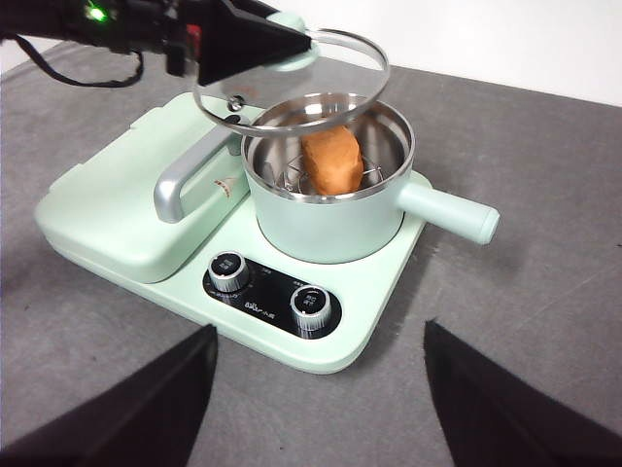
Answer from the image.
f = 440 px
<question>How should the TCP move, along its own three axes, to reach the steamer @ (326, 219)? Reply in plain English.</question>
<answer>Using the gripper's own axes, the move from the fingertips to the steamer @ (326, 219) is 0.6 cm right, 4.9 cm down and 23.8 cm forward.</answer>
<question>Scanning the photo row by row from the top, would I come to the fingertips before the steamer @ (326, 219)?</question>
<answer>No.</answer>
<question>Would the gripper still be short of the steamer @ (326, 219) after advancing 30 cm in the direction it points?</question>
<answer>no</answer>
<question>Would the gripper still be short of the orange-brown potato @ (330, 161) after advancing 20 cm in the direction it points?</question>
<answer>yes</answer>
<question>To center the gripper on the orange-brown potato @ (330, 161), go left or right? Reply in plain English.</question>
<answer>The side of the gripper that the orange-brown potato @ (330, 161) is on is the right.</answer>
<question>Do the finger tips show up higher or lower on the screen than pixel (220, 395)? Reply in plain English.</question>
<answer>In the picture, the finger tips appear higher than pixel (220, 395).</answer>
